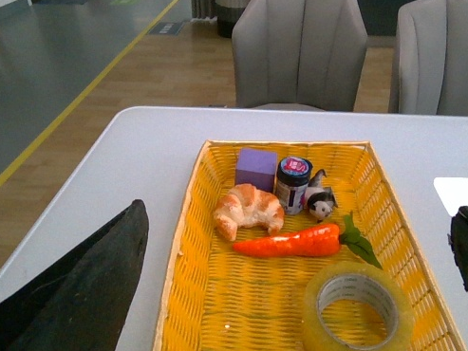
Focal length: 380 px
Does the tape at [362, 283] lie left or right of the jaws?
right
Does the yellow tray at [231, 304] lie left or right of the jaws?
left
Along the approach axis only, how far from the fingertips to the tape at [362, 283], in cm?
20.2 centimeters
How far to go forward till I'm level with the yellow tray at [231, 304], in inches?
7.9 inches
